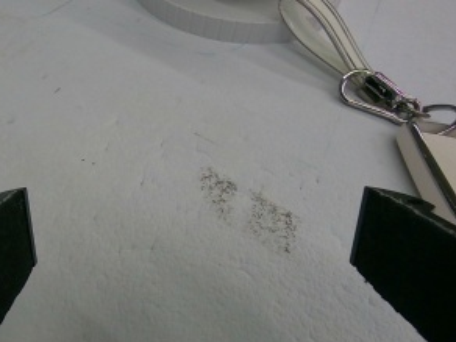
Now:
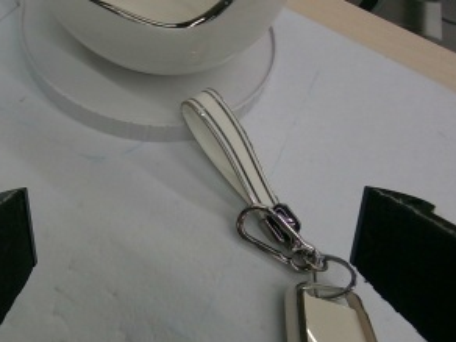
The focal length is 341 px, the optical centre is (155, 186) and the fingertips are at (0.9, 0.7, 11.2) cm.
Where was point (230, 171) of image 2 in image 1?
[326, 51]
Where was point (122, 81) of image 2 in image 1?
out of view
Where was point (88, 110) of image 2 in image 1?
[198, 16]
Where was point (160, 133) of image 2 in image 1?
[259, 31]
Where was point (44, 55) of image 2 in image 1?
out of view
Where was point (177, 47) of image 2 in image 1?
out of view
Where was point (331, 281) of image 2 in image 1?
[438, 122]
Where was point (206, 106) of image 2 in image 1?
out of view
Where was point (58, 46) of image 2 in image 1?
out of view
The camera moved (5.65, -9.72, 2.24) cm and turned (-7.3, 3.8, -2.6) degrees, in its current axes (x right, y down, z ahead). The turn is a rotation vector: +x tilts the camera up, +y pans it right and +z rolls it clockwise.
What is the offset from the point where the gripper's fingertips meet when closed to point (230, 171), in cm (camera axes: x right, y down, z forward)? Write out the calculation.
In image 1: (326, 51)
Lens distortion: small
Without the rotation = (326, 51) rotated by (7.3, -3.8, 2.6) degrees = (315, 11)
Disparity in y = 11 - 171 = -160 px
Pixels from centre = 11 - 186 = -175 px
Depth = (focal length * move down - pixels from centre * move ahead) / disparity = (341 * (-9.72) - (-175) * 2.24) / (-160) = (-3314.52 - (-392)) / (-160) = -2922.52 / (-160) = 18.3 cm
Right of the camera = (x - centre x) * depth / focal length = (230 - 155) * 18.3 / 341 = 4.0 cm
Down from the camera = (y - centre y) * depth / focal length = (171 - 186) * 18.3 / 341 = -0.8 cm
Offset = (right, down, depth) - fingertips = (4.0, -0.8, 18.3) - (0.9, 0.7, 11.2) = (3.1, -1.5, 7.1) cm
If I closed now, would that point be between the fingertips? no
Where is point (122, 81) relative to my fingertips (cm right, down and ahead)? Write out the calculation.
In image 1: out of view, so can't triangulate
Depth by eye: about 19.7 cm
Right of the camera = (x - centre x) * depth / focal length = (122 - 155) * 19.7 / 341 = -1.9 cm
Down from the camera = (y - centre y) * depth / focal length = (81 - 186) * 19.7 / 341 = -6.1 cm
Offset = (right, down, depth) - fingertips = (-1.9, -6.1, 19.7) - (0.9, 0.7, 11.2) = (-2.8, -6.8, 8.5) cm
If I closed now, would that point be between the fingertips? no
